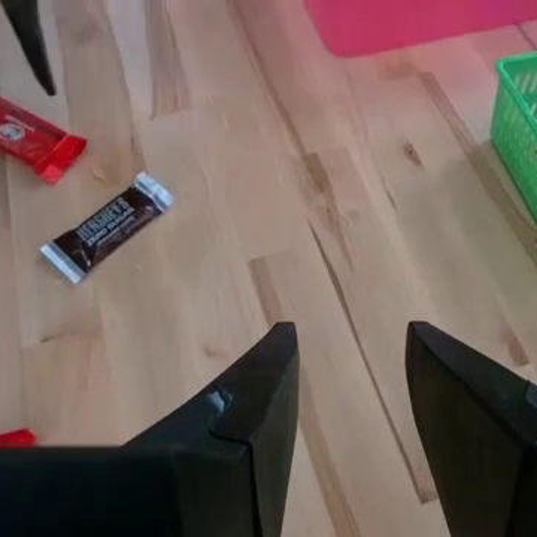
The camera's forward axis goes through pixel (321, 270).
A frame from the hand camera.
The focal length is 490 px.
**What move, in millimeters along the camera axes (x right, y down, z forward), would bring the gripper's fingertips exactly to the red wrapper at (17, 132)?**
(-208, -106, 207)

